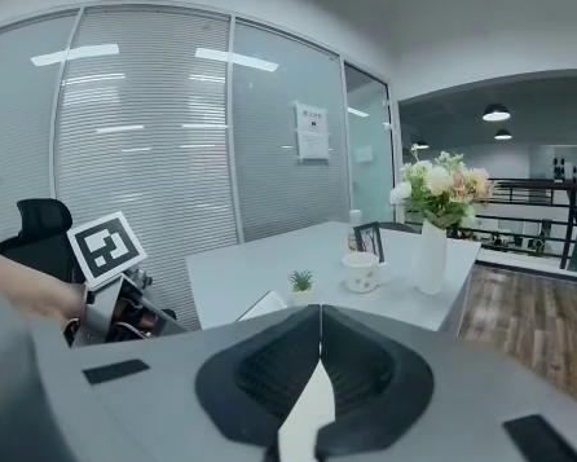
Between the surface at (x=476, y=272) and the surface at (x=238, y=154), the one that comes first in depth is the surface at (x=238, y=154).
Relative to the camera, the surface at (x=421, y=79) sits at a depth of 1.67 m.
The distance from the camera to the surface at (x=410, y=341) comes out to 0.07 m.
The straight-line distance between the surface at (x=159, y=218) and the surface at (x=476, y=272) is 2.79 m.
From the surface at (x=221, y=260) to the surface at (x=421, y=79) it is 2.91 m.
